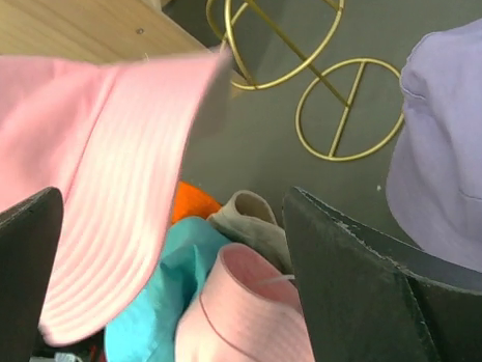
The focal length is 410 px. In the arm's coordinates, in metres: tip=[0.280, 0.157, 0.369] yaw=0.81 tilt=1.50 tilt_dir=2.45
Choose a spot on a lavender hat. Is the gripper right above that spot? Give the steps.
Lavender hat: at (462, 167)
Spot straight below the gripper: (432, 326)
Offset right in the image ≈ 0.082 m
Offset up in the image ≈ 0.034 m
Image right, in the arm's axes = (cos(yaw), sin(yaw)) = (cos(0.81), sin(0.81)) = (0.689, 0.724)
Image up, in the arm's axes = (-sin(yaw), cos(yaw)) = (-0.724, 0.689)
Move = offset right · image right + offset up · image up = 0.082 · (0.689, 0.724) + 0.034 · (-0.724, 0.689) = (0.032, 0.083) m
Target = tip + move = (0.280, 0.157) + (0.032, 0.083) = (0.312, 0.240) m
Distance to move = √(0.032² + 0.083²) = 0.089 m
Lined up (within 0.02 m)? 0.089 ≥ 0.02, so no
